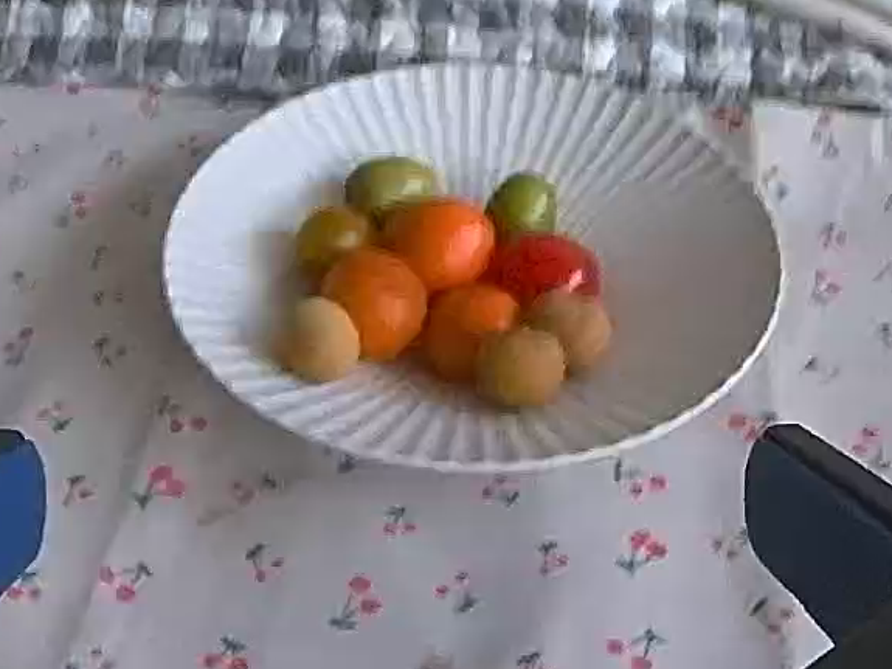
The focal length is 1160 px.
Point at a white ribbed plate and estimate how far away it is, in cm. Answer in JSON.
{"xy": [675, 227], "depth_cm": 42.2}
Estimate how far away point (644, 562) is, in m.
0.332
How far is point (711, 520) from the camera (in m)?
0.344
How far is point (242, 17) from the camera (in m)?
0.536
